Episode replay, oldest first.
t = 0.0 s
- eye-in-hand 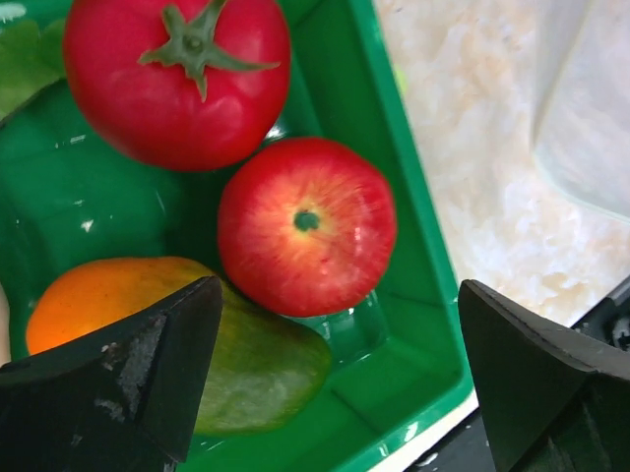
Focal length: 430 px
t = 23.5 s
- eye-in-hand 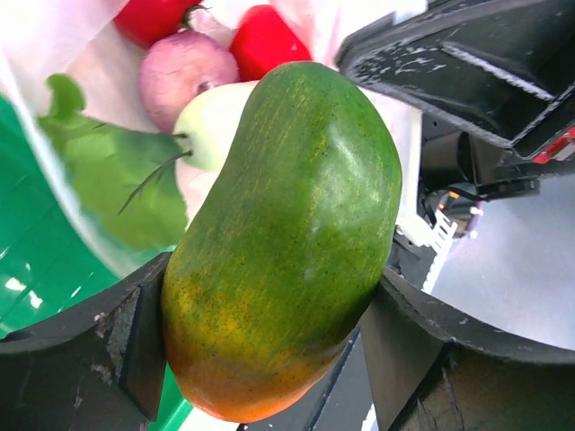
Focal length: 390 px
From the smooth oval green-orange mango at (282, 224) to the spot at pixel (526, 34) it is 4.6 inches.
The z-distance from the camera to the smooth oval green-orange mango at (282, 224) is 3.8 inches.
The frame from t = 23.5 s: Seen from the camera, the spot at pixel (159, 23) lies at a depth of 10.5 inches.
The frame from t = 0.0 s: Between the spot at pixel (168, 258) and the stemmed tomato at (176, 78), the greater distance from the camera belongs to the spot at pixel (168, 258).
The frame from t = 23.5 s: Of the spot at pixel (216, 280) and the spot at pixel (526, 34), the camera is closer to the spot at pixel (216, 280).
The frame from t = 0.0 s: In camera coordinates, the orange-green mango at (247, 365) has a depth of 6.7 inches.
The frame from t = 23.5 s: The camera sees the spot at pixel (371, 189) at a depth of 4.0 inches.
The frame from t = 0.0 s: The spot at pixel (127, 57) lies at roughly 5.3 inches from the camera.
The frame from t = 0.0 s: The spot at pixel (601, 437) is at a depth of 2.6 inches.
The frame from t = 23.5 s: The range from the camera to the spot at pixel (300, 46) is 11.1 inches.
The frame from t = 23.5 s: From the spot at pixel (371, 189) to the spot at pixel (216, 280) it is 1.8 inches.
